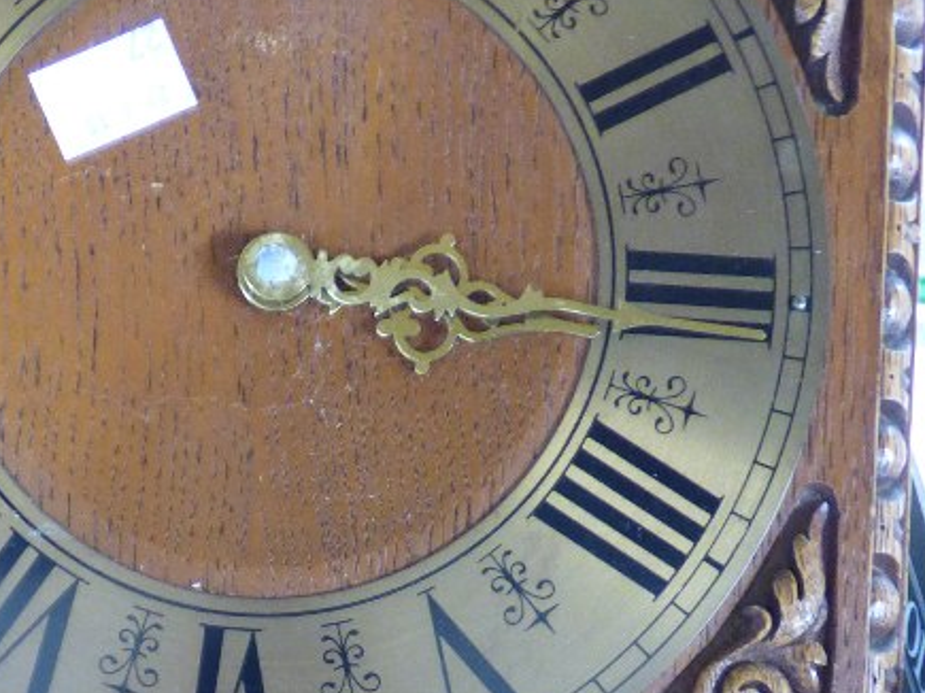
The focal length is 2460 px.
| the brass clock hand at (443, 298) longest visible dimension (inches) | 3.3 |
| the roman numeral dial at (132, 237) depth (from camera) (inches) | 15.8 |
